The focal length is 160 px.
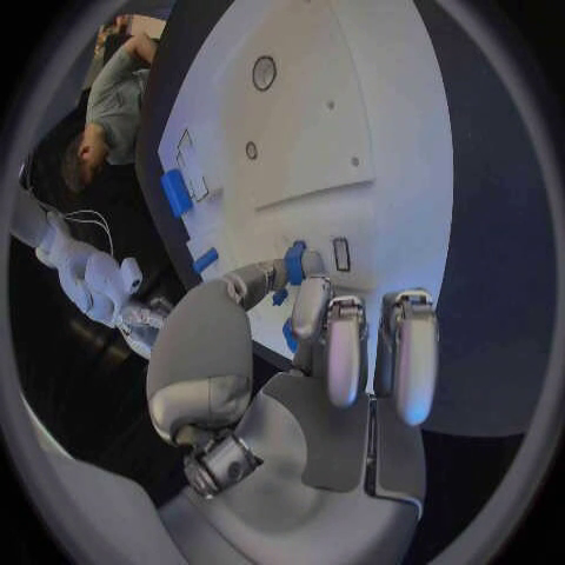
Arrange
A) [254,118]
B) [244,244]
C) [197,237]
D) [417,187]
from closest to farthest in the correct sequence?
[417,187]
[254,118]
[244,244]
[197,237]

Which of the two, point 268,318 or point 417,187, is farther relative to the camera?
point 268,318

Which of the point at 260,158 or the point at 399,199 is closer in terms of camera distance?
the point at 399,199

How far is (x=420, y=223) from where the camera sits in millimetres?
75

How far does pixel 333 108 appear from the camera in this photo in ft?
0.224

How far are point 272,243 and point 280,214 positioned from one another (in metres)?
0.027

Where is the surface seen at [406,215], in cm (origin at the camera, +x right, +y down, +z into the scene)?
(7.6, -3.3, 7.9)

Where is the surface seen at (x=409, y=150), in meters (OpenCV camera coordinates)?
(0.069, -0.059, 0.061)

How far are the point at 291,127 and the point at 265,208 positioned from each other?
0.214ft

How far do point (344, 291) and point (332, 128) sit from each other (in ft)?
0.331

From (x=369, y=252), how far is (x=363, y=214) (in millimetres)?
23

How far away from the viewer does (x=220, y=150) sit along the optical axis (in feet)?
0.434

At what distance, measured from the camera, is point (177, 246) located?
380 millimetres

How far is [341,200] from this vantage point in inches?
3.93

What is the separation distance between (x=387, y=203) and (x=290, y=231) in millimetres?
80

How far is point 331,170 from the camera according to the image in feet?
0.290

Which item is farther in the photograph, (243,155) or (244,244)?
(244,244)

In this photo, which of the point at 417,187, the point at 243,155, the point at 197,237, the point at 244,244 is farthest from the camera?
the point at 197,237

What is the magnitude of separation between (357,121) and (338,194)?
0.041m

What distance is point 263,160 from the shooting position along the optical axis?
11.2 cm

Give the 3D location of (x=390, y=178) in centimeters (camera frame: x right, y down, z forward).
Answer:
(6.3, -4.9, 7.5)

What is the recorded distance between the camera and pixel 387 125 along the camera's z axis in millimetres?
61

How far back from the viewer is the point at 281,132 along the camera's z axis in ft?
0.300
